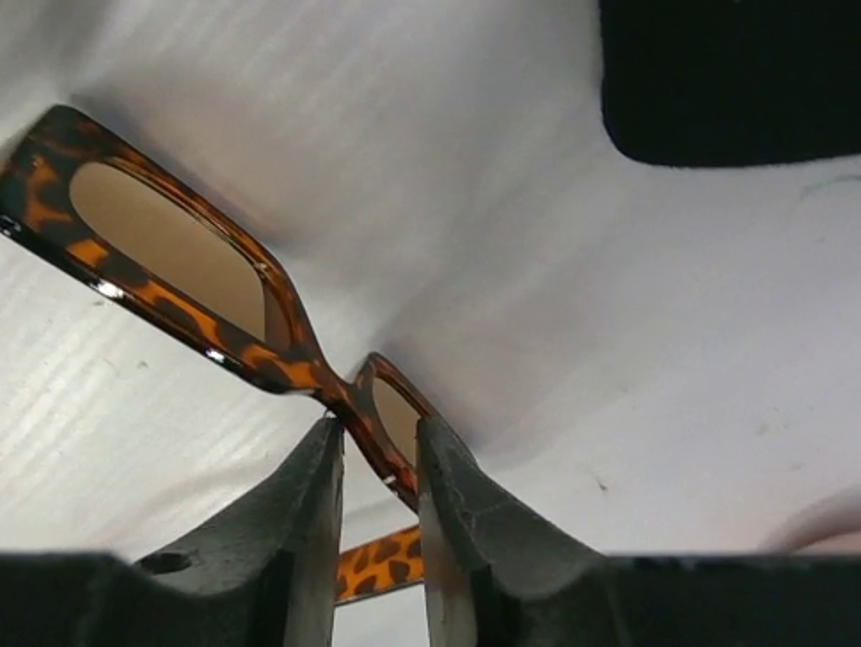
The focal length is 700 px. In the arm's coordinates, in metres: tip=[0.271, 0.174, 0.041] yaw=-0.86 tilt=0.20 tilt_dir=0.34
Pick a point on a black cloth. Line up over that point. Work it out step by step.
Black cloth: pixel (766, 43)
Going straight down, the gripper lands at: (380, 430)
Gap right in the image: about 0.064 m
Gap up in the image: about 0.076 m
Image right, in the arm's axes = (cos(yaw), sin(yaw)) = (cos(-0.86), sin(-0.86)) = (0.652, -0.758)
Image up, in the arm's axes = (-sin(yaw), cos(yaw)) = (0.758, 0.652)
Move = gap right * image right + gap up * image up = 0.064 * (0.652, -0.758) + 0.076 * (0.758, 0.652) = (0.099, 0.001) m
Target = tip + move = (0.271, 0.174) + (0.099, 0.001) = (0.370, 0.175) m
Length of the move = sqrt(0.099^2 + 0.001^2) = 0.099 m
Already lined up (within 0.02 m)? 0.099 >= 0.02, so no
